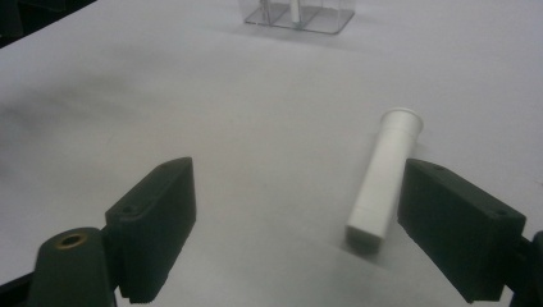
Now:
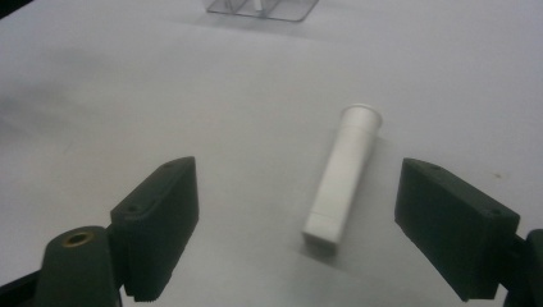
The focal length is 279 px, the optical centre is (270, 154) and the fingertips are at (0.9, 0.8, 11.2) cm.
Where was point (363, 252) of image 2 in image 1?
[406, 251]
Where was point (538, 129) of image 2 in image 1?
out of view
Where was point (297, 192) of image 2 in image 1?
[337, 190]
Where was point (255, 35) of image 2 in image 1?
[291, 45]
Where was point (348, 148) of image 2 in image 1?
[391, 148]
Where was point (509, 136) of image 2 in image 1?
out of view
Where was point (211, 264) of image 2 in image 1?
[250, 256]
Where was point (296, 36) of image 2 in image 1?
[332, 47]
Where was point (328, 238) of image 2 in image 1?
[374, 232]
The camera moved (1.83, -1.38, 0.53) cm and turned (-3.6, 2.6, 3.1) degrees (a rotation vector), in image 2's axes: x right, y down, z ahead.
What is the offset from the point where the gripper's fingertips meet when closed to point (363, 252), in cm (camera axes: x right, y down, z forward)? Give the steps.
Same point in image 1: (406, 251)
Lens distortion: small
With the camera's turn undone = (406, 251) rotated by (3.6, -2.6, -3.1) degrees = (393, 223)
Shift in x = 393 - 363 = 30 px
Pixels from centre = 393 - 270 = 123 px
Depth = (focal length · move right - pixels from centre · move ahead) / shift = (279 · 1.83 - 123 · 0.53) / 30 = (510.57 - 65.19) / 30 = 445.38 / 30 = 14.8 cm
Right of the camera = (x - centre x) · depth / focal length = (363 - 270) · 14.8 / 279 = 4.9 cm
Down from the camera = (y - centre y) · depth / focal length = (252 - 154) · 14.8 / 279 = 5.2 cm
Offset = (right, down, depth) - fingertips = (4.9, 5.2, 14.8) - (0.9, 0.8, 11.2) = (4.0, 4.4, 3.6) cm
Between the fingers? no
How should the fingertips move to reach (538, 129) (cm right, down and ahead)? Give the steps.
Same point in image 1: out of view, so can't triangulate
Depth by eye ≈ 17.3 cm
Right of the camera ≈ 16.8 cm
Down from the camera ≈ -1.6 cm
Offset = (right, down, depth) - fingertips = (16.8, -1.6, 17.3) - (0.9, 0.8, 11.2) = (15.9, -2.4, 6.1) cm
Between the fingers? no
